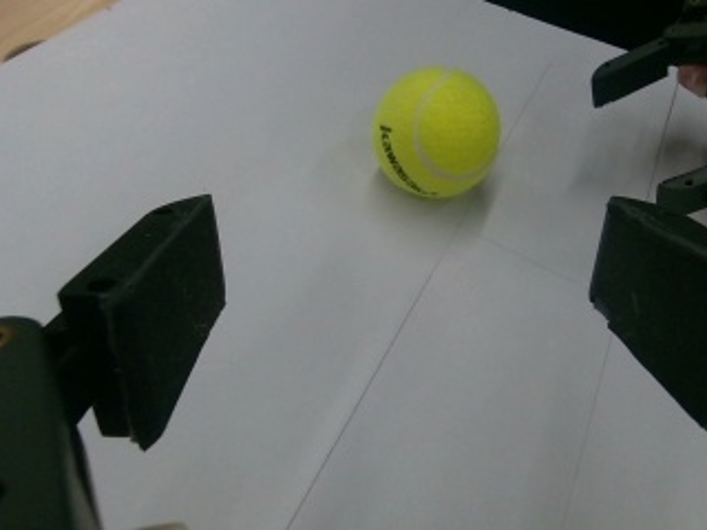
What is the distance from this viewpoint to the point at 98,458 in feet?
0.60

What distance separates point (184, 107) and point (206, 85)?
0.082 feet

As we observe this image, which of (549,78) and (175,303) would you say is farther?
(549,78)

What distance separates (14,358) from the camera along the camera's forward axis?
2.50 inches

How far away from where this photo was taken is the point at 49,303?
0.22 meters

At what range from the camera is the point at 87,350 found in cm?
7.2

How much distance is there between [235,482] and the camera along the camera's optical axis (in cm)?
18.1

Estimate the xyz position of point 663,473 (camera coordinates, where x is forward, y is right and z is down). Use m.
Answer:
(0.194, 0.131, 0.088)

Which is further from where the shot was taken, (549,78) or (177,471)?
(549,78)

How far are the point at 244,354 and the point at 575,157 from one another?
239mm

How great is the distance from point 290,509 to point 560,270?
0.17 meters

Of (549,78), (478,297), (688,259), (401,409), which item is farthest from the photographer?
(549,78)

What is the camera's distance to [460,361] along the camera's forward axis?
0.711 feet

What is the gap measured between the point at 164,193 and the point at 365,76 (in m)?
0.16

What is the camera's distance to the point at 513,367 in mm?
217

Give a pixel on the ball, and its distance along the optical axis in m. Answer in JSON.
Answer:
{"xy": [436, 133], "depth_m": 0.224}

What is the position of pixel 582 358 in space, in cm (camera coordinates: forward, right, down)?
(22.2, 10.9, 4.5)

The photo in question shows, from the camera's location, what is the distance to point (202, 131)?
289 mm
